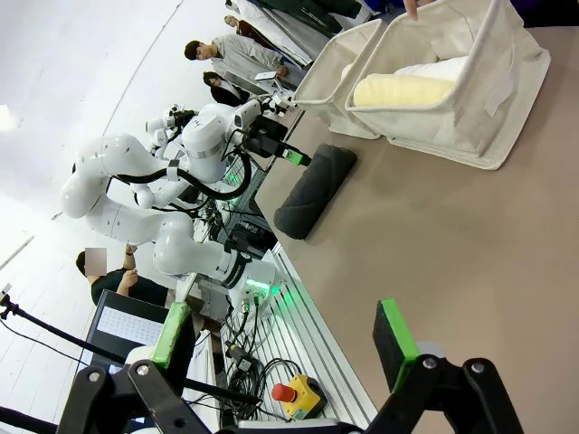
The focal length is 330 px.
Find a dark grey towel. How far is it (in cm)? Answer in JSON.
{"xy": [318, 184], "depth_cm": 65.9}
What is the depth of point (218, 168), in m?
0.80
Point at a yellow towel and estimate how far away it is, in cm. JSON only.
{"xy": [378, 89], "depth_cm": 44.8}
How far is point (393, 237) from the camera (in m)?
0.47
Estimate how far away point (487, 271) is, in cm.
31.1
